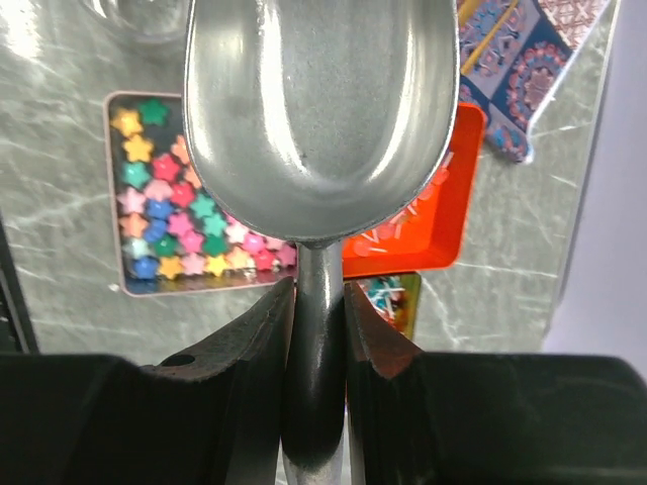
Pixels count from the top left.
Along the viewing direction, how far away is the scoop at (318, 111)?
12.9 centimetres.
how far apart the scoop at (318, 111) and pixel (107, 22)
29.0 centimetres.
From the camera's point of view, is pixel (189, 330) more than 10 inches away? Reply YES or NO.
YES.
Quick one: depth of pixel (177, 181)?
36.1 centimetres.
